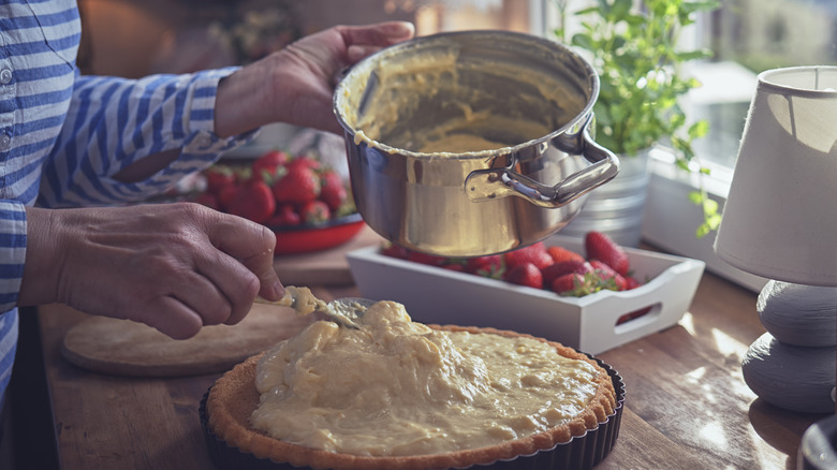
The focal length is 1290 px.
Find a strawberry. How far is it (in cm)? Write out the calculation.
Pixel: (581, 283)
Edges: (552, 285), (613, 282)
Span in pixels = √((613 - 552)² + (285 - 282)²) = 61 px
True span ≈ 4.5 cm
Depth = focal length · true span / span in pixels = 1290 · 4.5 / 61 = 95.2 cm
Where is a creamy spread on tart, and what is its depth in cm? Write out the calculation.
Pixel: (414, 388)
Edges: (257, 385), (598, 385)
Span in pixels = 598 - 257 = 341 px
True span ≈ 21.7 cm
Depth = focal length · true span / span in pixels = 1290 · 21.7 / 341 = 82.1 cm
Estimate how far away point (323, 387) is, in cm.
82.0
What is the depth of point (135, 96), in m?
1.035
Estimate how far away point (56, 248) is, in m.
0.760
